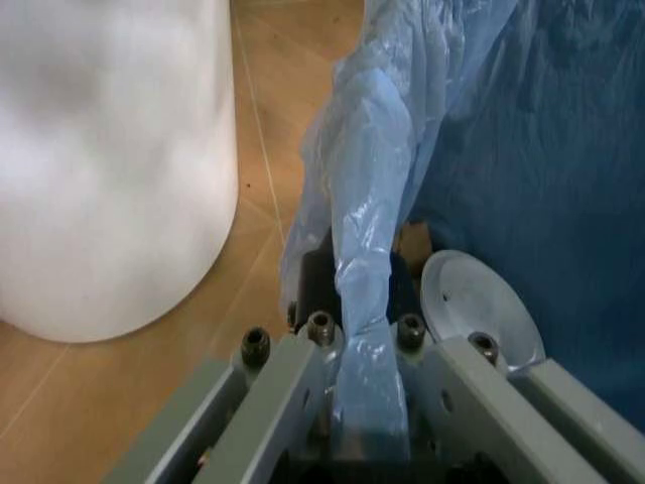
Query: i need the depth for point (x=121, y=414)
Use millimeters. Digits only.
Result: 371
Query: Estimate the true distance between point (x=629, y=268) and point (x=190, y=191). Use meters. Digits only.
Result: 0.335
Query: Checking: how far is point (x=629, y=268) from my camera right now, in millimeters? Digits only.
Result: 188
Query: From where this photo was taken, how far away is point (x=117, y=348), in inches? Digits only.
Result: 15.6
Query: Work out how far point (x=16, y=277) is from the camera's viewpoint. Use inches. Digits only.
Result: 10.8
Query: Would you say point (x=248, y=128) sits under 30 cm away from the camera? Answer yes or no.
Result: no
